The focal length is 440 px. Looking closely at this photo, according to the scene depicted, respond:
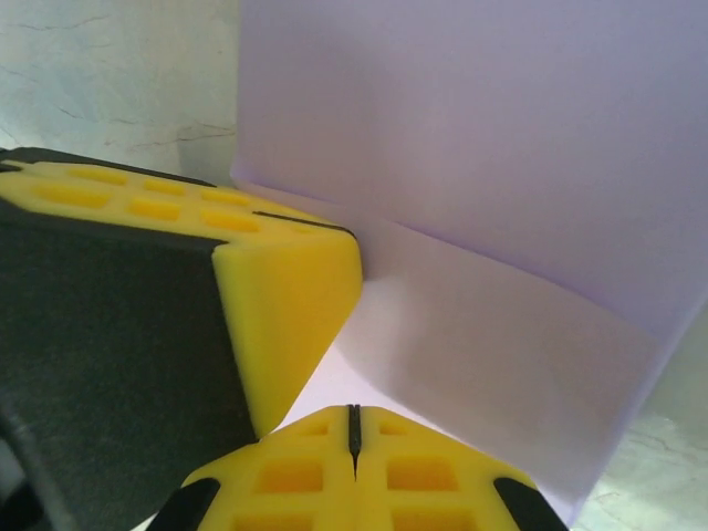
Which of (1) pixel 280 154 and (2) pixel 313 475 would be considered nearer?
(2) pixel 313 475

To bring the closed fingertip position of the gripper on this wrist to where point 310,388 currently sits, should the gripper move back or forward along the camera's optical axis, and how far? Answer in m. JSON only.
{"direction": "forward", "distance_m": 0.029}

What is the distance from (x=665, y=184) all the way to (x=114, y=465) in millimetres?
93

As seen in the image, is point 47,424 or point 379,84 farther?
point 379,84

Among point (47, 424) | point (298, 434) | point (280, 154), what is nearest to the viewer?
point (47, 424)

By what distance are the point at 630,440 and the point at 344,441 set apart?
0.055 metres

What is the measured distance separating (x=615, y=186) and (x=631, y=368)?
33mm

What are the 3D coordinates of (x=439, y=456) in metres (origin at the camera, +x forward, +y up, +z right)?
(0.070, -0.031, 0.015)

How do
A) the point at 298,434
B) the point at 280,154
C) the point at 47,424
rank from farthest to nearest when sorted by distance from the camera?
the point at 280,154, the point at 298,434, the point at 47,424

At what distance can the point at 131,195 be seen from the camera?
0.074 meters

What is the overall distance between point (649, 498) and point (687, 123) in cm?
7.0

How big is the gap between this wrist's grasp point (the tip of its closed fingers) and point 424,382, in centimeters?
2.0

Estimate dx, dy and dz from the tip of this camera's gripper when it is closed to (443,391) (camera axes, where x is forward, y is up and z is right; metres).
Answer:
(0.007, 0.007, 0.020)

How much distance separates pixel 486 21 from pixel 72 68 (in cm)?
11.9

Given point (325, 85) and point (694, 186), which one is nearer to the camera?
point (694, 186)

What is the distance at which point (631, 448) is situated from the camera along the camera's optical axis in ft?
0.270

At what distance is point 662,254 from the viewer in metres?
0.070

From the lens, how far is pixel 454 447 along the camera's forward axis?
0.235ft

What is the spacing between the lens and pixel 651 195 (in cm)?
6.8

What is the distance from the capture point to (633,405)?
3.13 inches

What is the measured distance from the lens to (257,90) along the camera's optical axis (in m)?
0.097

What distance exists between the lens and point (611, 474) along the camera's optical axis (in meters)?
0.086

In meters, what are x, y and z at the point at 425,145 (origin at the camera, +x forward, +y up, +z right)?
(0.083, 0.023, 0.015)

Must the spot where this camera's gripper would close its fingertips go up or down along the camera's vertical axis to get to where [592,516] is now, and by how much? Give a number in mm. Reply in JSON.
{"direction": "down", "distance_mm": 18}

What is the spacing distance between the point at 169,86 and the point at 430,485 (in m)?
0.108

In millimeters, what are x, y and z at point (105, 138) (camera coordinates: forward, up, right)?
(129, 38, -73)

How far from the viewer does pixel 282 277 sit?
6.8 cm
